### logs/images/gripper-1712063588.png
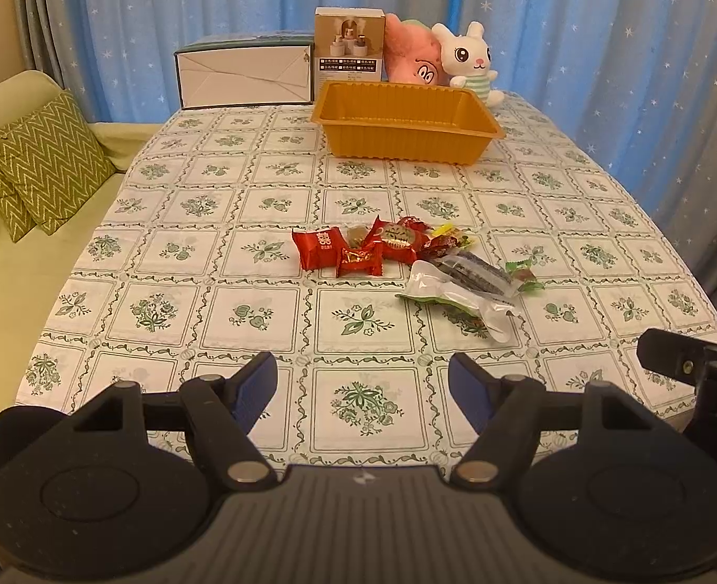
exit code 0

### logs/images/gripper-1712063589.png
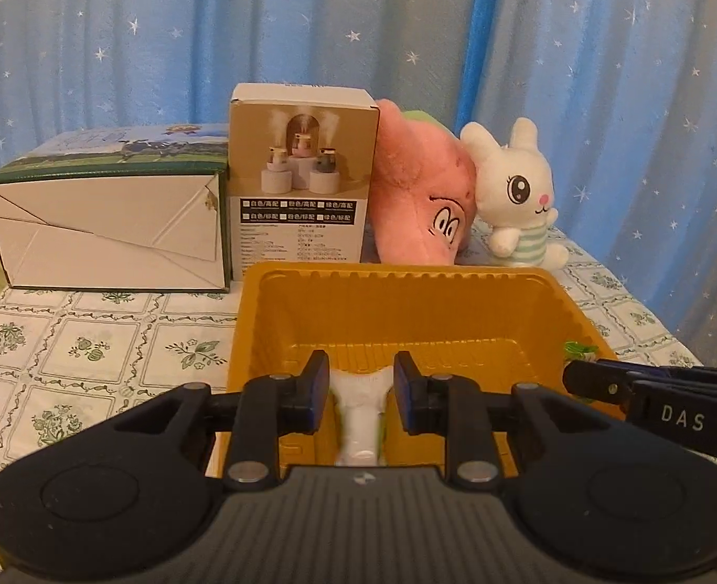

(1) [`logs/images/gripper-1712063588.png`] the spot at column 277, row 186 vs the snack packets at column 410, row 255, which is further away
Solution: spot at column 277, row 186
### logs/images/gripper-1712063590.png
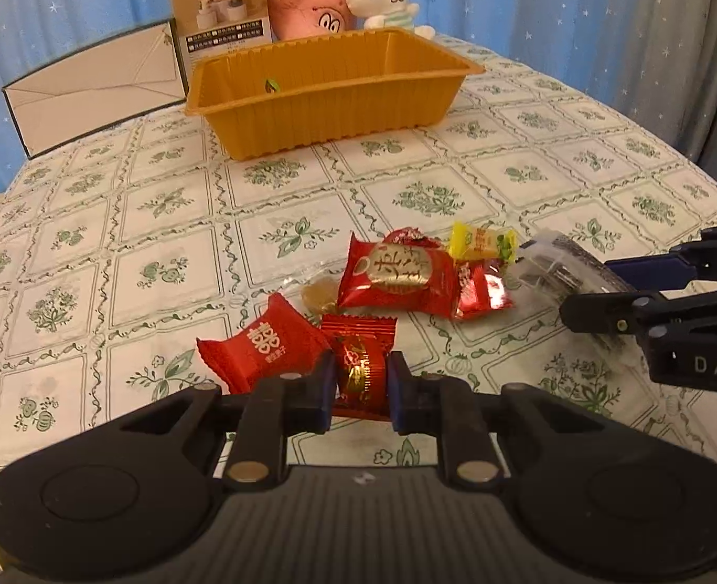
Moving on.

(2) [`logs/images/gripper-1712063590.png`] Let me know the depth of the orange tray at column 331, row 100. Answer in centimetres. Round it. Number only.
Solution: 31
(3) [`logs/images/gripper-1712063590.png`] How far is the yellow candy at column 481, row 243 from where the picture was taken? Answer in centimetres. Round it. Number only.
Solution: 24
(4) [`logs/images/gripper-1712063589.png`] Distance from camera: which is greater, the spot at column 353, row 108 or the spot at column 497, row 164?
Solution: spot at column 497, row 164
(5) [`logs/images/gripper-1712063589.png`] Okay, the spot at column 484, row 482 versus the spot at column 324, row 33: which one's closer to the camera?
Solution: spot at column 484, row 482
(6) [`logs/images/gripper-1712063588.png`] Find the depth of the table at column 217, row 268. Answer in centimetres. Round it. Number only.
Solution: 39
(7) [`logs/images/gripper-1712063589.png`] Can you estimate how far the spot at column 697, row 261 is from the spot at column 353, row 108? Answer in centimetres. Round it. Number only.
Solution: 99
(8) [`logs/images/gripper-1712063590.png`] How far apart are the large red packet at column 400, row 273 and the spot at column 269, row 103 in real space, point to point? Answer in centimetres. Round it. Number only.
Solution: 19
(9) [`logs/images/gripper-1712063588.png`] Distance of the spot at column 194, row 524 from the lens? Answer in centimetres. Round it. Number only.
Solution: 5
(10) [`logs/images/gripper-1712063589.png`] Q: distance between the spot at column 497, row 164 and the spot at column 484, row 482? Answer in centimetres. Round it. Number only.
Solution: 37
